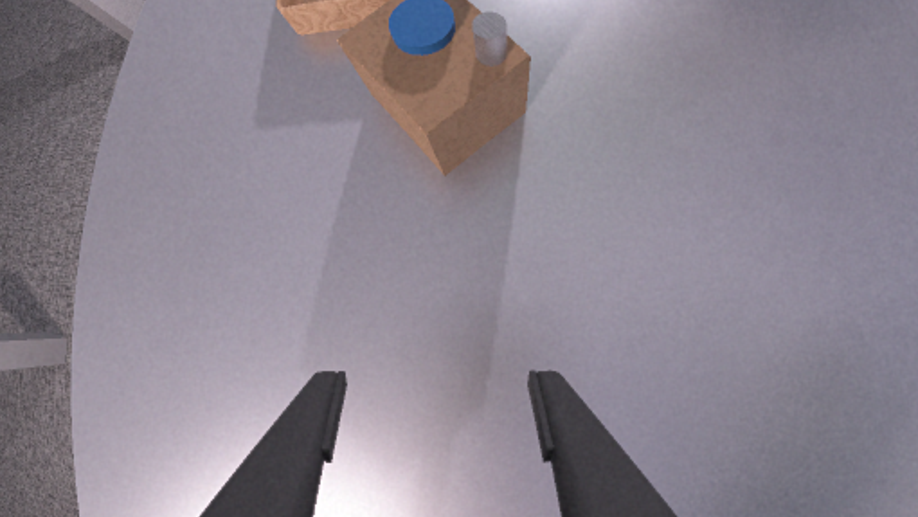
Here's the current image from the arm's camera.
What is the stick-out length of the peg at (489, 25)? 0.9 inches
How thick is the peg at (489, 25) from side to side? 0.5 inches
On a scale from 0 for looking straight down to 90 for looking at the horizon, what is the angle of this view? 8 deg
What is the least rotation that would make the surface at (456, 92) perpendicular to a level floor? 90 deg
